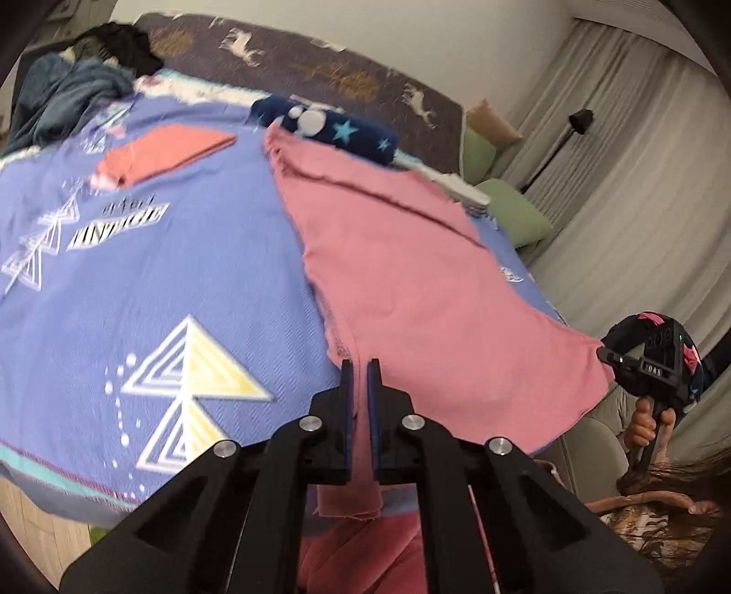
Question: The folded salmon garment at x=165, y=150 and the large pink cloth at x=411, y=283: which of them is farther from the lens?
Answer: folded salmon garment

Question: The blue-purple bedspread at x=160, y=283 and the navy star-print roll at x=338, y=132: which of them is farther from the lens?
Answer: navy star-print roll

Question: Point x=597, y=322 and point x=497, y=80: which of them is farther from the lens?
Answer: point x=497, y=80

